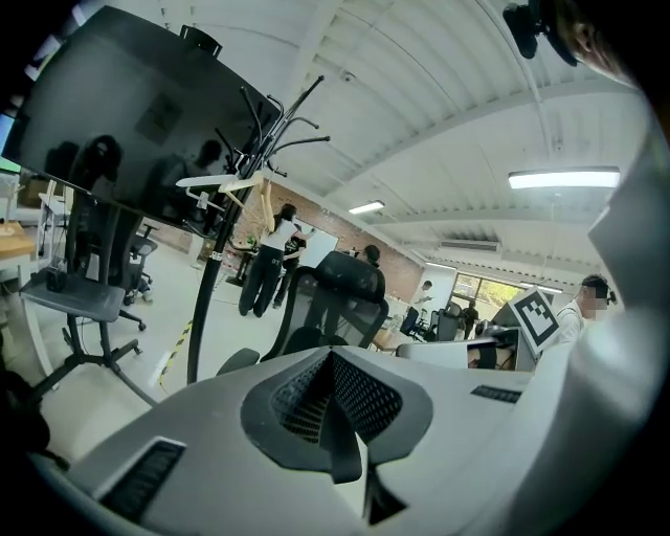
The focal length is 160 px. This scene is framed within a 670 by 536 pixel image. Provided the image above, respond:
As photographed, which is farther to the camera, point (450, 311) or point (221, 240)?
point (450, 311)

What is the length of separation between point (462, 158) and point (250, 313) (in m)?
3.58

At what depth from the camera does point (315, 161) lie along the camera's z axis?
2.95m

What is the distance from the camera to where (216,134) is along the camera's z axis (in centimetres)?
42.4

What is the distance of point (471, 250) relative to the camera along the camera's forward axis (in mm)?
3035

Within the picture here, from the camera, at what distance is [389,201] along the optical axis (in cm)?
342.9

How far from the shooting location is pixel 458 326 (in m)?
1.63

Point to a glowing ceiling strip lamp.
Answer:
[563, 179]

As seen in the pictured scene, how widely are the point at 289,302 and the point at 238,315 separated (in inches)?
64.71

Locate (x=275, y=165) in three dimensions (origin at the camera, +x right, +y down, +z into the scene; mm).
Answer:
(-1424, -2529, 3602)

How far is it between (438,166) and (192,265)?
182.23 inches

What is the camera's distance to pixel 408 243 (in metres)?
5.12

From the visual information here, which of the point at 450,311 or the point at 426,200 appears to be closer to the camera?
the point at 450,311

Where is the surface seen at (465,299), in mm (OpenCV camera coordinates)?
(4888, 1336, 4658)

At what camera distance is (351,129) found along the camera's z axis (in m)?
1.82

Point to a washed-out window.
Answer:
(492,295)

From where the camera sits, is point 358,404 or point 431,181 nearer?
point 358,404

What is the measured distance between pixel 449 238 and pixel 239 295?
5.16 metres

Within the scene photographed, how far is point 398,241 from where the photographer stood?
5.38 m
